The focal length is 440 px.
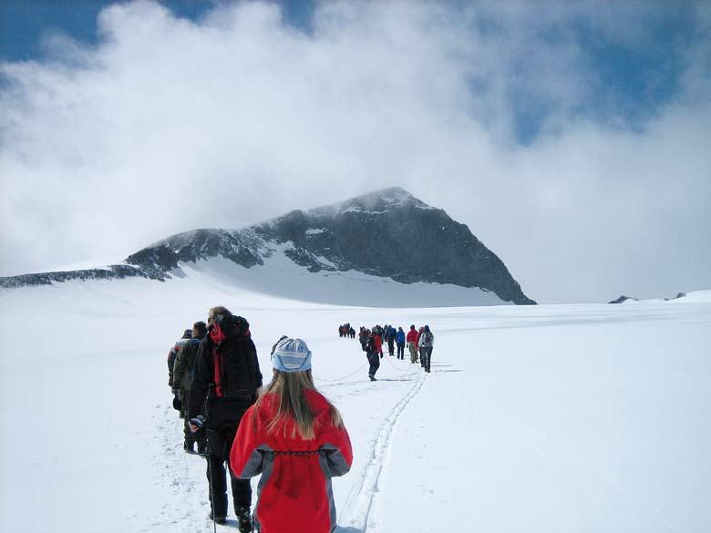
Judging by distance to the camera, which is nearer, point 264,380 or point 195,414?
point 195,414

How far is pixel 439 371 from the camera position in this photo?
52.8 feet

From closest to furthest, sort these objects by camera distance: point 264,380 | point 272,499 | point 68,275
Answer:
point 272,499
point 264,380
point 68,275

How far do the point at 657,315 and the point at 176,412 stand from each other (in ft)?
164

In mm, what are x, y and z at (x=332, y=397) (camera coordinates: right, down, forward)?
(-604, 3410, 11359)

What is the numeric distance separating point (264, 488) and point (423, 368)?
1524 centimetres

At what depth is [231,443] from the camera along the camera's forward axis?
4.25 metres

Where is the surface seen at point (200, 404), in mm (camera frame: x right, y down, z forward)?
(-1519, 1345, 4273)

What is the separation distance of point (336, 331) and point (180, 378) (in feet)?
119

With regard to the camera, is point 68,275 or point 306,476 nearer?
point 306,476

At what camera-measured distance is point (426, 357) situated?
16469 mm

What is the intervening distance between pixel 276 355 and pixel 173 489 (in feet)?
12.2

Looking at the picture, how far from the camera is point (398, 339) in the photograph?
74.5ft

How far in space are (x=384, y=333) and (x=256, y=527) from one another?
24346mm

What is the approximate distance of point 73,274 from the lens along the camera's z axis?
75.6 meters

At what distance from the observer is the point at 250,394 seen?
428cm

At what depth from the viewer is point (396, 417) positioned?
8.64m

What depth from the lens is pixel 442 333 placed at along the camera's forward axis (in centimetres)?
3519

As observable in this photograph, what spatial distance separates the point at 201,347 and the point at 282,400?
6.49ft

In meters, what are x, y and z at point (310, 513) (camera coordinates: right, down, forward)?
(-0.26, 1.43, 2.53)

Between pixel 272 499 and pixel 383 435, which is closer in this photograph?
pixel 272 499

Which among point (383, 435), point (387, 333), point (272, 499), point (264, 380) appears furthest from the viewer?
point (387, 333)

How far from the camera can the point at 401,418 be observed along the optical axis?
853 centimetres
